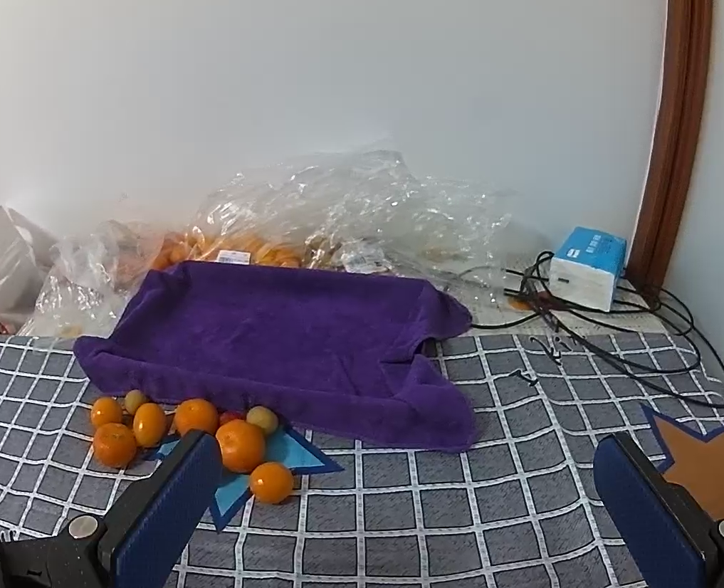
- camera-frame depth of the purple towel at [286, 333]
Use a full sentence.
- The camera is separated from the purple towel at [286, 333] by 476 mm.
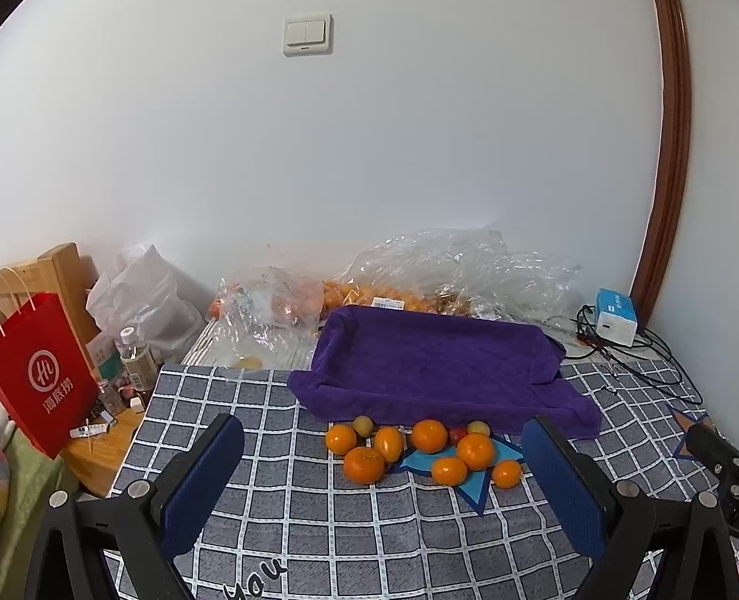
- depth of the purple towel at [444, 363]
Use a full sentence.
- The camera is separated from the purple towel at [444, 363] by 478 mm.
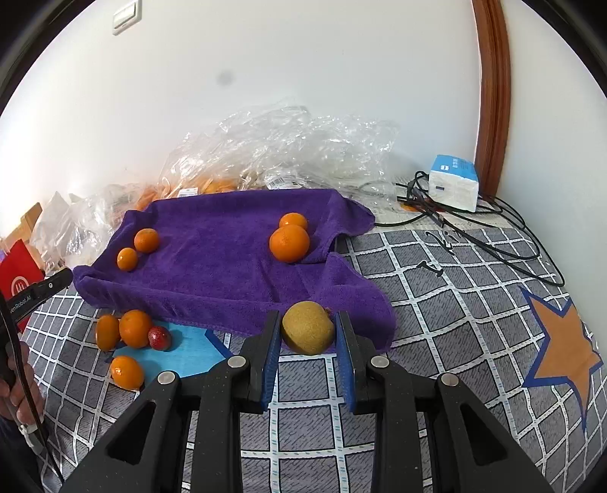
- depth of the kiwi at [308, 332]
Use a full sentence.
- The camera is separated from the kiwi at [308, 332] by 102 mm.
